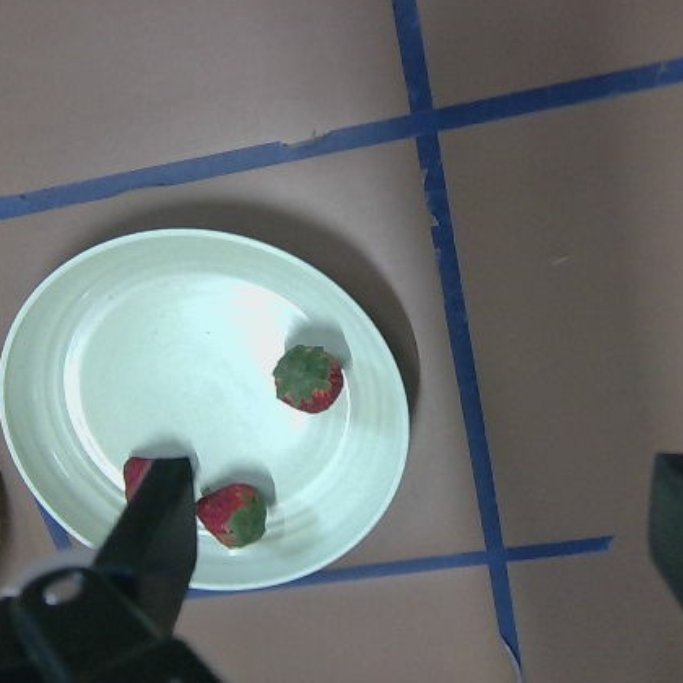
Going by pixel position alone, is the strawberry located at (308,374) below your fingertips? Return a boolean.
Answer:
false
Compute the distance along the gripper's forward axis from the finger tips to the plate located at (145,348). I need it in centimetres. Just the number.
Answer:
20.3
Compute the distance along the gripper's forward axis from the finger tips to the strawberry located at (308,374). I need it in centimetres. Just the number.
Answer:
17.7
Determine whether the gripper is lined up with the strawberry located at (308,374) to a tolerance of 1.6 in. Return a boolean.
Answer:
false
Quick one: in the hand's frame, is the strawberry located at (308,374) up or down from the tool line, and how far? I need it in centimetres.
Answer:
3.6 down
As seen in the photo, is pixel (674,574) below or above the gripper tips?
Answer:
below
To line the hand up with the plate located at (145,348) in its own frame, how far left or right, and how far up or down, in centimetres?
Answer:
12.2 left; 3.2 down
